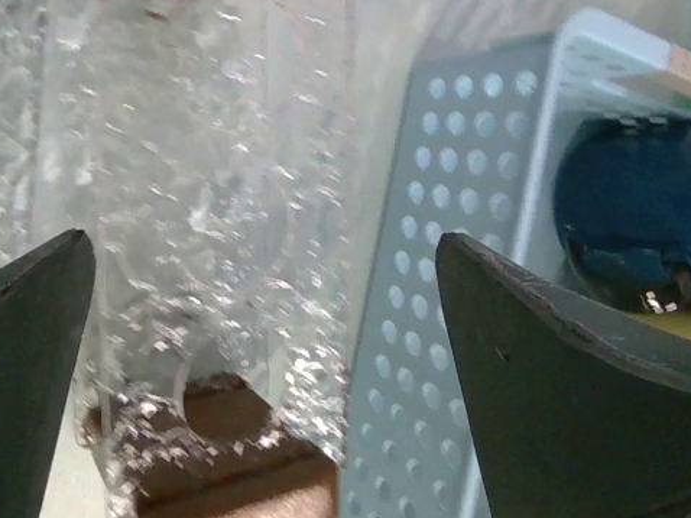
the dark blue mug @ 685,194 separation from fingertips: 21.7cm.
